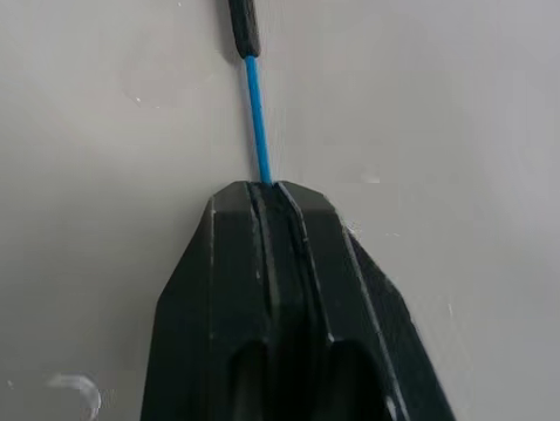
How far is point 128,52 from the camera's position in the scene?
0.345 ft

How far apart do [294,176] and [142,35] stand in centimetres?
4.9

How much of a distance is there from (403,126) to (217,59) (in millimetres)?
49

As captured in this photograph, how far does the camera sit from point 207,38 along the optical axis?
108 millimetres

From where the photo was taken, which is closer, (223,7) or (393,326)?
(393,326)

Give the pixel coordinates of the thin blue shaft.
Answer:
[257, 119]

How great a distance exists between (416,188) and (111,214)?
0.238ft

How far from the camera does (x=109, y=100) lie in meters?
0.10

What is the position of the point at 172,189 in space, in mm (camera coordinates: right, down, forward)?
(-24, -5, 101)

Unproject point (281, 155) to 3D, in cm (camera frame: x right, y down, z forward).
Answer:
(0.0, -1.3, 10.9)

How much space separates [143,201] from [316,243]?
0.05m

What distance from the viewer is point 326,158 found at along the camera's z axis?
0.11 metres

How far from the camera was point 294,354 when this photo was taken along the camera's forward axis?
0.06 meters

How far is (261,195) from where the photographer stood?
82 mm

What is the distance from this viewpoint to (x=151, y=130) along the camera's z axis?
0.10 metres

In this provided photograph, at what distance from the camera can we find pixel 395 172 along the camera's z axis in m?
0.12
